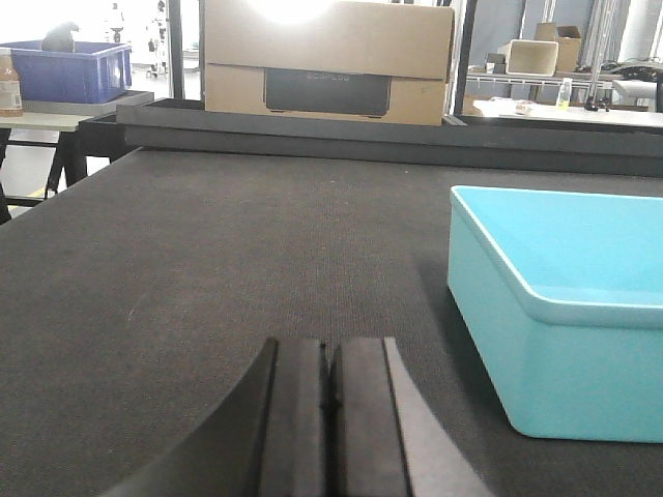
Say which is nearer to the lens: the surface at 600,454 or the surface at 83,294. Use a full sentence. Weighing the surface at 600,454 against the surface at 83,294 for camera distance, the nearer is the surface at 600,454.
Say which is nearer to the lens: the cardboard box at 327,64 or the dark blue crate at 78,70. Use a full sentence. Weighing the cardboard box at 327,64 against the dark blue crate at 78,70 for camera distance, the nearer is the cardboard box.
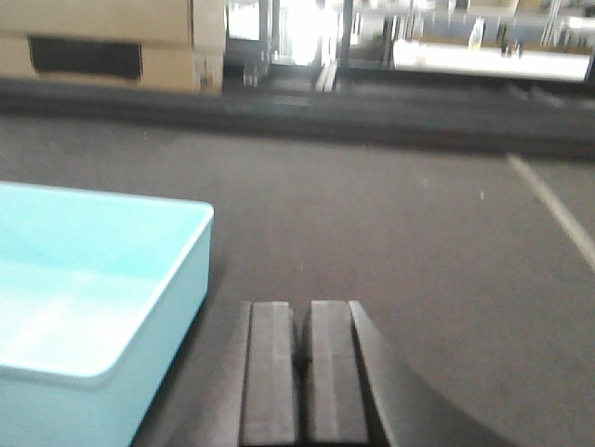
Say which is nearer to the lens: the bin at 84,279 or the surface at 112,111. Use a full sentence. Weighing the bin at 84,279 against the surface at 112,111 for camera distance, the nearer is the bin at 84,279.
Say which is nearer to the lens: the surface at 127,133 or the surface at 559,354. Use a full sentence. Weighing the surface at 127,133 against the surface at 559,354 for camera distance, the nearer is the surface at 559,354.
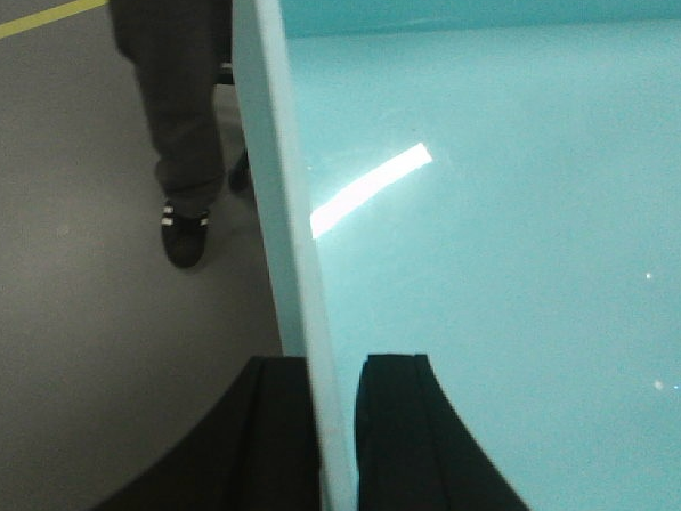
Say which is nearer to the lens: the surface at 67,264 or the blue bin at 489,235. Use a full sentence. Weighing the surface at 67,264 against the blue bin at 489,235 for camera distance, the nearer is the blue bin at 489,235.
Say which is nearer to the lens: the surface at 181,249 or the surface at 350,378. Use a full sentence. Weighing the surface at 181,249 against the surface at 350,378 for camera distance, the nearer is the surface at 350,378.
